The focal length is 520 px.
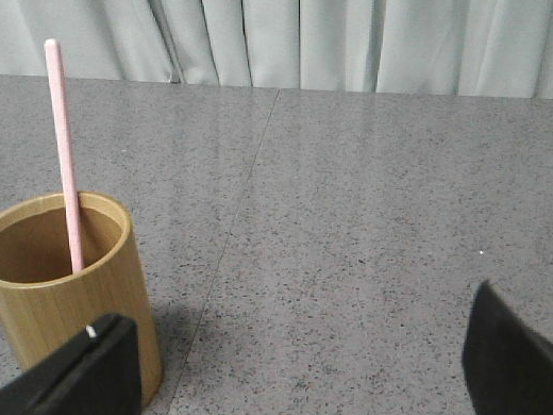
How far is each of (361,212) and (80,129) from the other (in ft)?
1.23

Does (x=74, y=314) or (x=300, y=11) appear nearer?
(x=74, y=314)

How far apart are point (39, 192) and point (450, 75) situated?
539mm

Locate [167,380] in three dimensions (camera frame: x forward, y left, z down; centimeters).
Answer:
(36.5, 7.5, 11.9)

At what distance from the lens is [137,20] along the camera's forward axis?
28.85 inches

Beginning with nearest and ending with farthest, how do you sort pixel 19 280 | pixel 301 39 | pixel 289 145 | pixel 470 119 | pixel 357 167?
1. pixel 19 280
2. pixel 357 167
3. pixel 289 145
4. pixel 470 119
5. pixel 301 39

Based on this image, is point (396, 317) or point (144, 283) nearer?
point (144, 283)

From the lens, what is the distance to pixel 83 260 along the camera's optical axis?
0.33m

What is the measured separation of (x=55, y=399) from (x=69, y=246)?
25.8 cm

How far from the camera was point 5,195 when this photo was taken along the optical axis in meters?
0.55

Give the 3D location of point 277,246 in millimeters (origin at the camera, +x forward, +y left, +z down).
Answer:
(476, -1, 35)

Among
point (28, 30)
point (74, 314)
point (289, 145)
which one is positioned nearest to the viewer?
point (74, 314)

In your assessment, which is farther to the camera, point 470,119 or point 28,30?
point 28,30

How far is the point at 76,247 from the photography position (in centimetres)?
32.1

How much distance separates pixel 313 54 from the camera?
726 mm

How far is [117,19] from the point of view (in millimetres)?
746

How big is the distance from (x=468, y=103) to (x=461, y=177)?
0.19 m

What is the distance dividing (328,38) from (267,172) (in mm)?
248

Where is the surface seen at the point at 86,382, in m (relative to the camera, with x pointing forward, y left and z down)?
(0.092, 0.033, 0.030)

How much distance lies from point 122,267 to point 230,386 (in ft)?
0.41

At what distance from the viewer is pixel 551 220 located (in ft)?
1.64

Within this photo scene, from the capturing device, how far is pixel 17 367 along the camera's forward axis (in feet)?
1.23

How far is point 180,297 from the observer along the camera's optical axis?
428 mm
